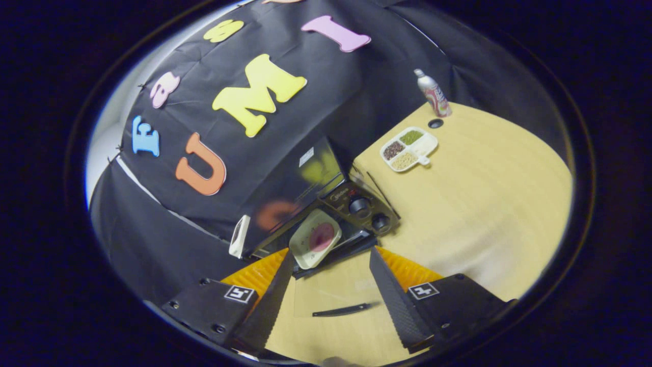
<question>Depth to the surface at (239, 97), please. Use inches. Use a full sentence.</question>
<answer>The surface at (239, 97) appears at a camera distance of 19.5 in.</answer>
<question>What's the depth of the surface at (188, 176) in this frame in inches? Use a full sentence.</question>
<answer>Along the camera's viewing axis, the surface at (188, 176) is 24.2 in out.</answer>
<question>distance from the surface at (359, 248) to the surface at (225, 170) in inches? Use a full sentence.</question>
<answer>The direct distance between the surface at (359, 248) and the surface at (225, 170) works out to 26.3 in.</answer>
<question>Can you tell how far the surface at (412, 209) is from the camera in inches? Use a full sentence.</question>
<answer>As far as I can tell, the surface at (412, 209) is 13.1 in from the camera.</answer>
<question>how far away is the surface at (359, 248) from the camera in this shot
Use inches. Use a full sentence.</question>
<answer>The surface at (359, 248) sits 13.4 in from the camera.</answer>
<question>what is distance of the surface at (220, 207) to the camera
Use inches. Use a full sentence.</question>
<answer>The depth of the surface at (220, 207) is 29.5 in.</answer>
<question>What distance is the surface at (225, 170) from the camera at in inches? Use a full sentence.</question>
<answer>Seen from the camera, the surface at (225, 170) lies at a depth of 25.4 in.</answer>
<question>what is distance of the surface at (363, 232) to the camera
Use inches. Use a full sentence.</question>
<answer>The surface at (363, 232) sits 13.1 in from the camera.</answer>
